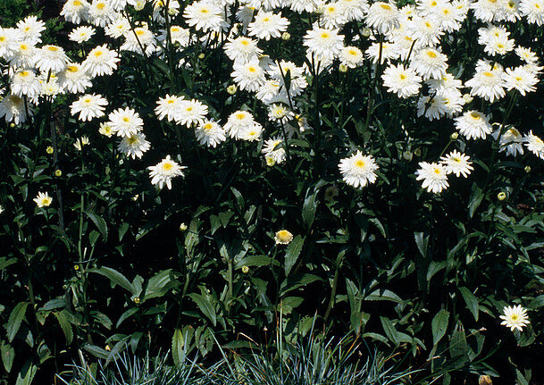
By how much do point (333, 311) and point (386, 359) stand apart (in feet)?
1.26

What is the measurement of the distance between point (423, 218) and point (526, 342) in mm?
581

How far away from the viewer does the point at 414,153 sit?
2662 mm

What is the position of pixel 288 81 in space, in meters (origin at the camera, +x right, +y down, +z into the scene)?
(0.06, -0.39, 2.54)

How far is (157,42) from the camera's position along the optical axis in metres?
2.74

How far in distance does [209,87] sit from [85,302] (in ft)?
3.08

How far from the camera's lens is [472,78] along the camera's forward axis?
279 cm

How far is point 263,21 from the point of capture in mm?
2575

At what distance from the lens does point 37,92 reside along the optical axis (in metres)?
2.40

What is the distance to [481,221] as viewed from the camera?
2.70 meters

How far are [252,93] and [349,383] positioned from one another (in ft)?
3.64

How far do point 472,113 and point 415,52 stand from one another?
30 centimetres

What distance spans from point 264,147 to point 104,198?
61 cm

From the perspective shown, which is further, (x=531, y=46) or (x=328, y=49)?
(x=531, y=46)

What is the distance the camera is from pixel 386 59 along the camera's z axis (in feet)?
8.95

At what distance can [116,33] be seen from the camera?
269cm

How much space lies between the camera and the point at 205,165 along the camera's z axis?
264 cm

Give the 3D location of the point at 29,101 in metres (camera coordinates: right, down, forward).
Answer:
(-0.86, -0.32, 2.55)

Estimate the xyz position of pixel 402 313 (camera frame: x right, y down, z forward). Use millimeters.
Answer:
(507, 467, 2920)
